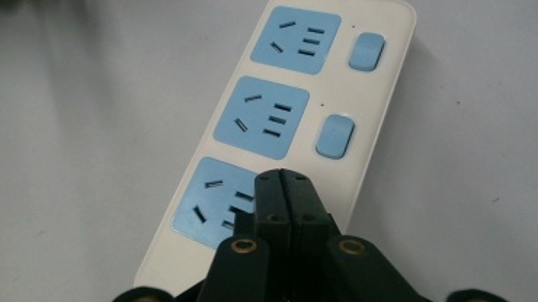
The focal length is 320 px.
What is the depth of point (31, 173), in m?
0.19
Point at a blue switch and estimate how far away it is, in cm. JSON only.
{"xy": [370, 42], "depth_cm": 13.5}
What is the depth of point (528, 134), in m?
0.14
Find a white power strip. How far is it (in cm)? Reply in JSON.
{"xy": [297, 119], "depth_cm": 13.2}
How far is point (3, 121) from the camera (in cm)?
21.4
